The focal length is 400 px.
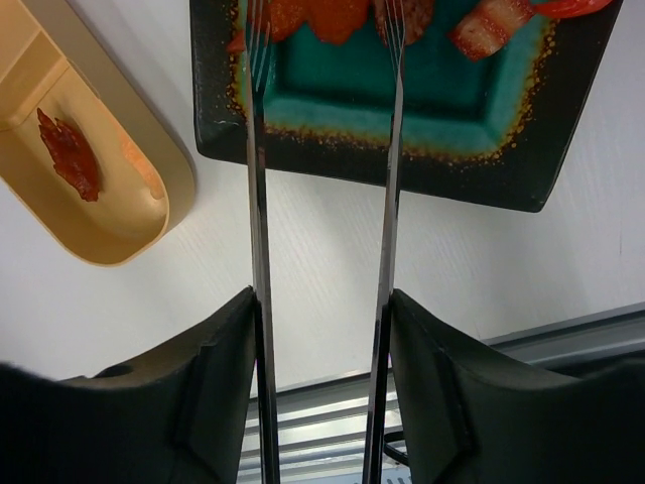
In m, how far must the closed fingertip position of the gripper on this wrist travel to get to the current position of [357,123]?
0.12

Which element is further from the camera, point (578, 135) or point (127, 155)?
point (127, 155)

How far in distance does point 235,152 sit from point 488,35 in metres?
0.15

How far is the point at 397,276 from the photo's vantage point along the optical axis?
28.1 centimetres

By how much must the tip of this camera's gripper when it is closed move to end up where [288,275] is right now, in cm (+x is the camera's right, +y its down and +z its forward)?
(-2.7, 0.3, 14.8)

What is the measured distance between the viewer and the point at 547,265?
258 millimetres

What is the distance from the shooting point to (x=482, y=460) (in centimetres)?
6.4

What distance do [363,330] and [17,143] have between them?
0.28 m

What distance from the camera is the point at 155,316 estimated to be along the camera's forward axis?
34.1cm

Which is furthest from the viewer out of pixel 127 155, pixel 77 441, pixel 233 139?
pixel 127 155

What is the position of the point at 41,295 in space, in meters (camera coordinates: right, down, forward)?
(-0.260, 0.045, 0.356)

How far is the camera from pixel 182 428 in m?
0.07

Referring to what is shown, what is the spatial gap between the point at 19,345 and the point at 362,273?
0.36 meters

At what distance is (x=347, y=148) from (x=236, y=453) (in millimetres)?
168

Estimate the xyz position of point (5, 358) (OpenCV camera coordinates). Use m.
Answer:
(-0.333, 0.116, 0.405)

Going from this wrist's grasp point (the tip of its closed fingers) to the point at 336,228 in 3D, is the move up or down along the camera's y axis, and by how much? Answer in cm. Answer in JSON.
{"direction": "up", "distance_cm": 3.2}

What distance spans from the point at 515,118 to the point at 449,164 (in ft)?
0.13

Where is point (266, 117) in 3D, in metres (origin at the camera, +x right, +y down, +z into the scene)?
(-0.035, -0.076, 0.233)

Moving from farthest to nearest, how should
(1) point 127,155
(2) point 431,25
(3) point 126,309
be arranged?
(3) point 126,309, (1) point 127,155, (2) point 431,25

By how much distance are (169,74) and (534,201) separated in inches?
9.16

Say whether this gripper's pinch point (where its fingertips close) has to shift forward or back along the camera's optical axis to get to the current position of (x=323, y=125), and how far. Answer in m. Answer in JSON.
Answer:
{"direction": "forward", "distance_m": 0.080}

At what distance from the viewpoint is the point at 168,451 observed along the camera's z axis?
6.7 centimetres

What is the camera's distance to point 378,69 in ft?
0.71

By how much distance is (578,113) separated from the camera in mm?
195

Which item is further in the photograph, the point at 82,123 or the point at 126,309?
the point at 126,309

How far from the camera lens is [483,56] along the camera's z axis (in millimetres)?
190
